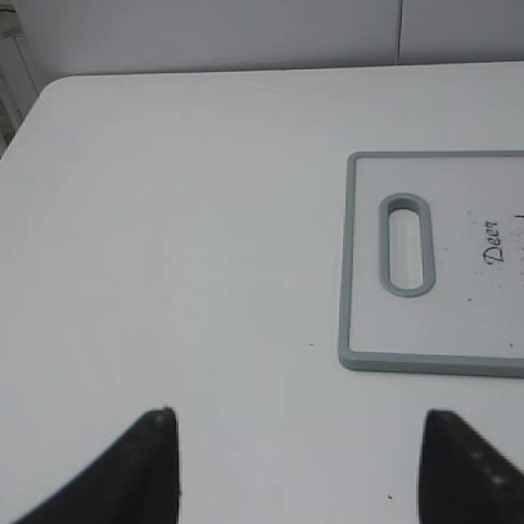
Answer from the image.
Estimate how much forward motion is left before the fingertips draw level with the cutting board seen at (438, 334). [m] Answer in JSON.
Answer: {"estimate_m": 0.285}
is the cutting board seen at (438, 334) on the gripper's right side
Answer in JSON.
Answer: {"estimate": true}
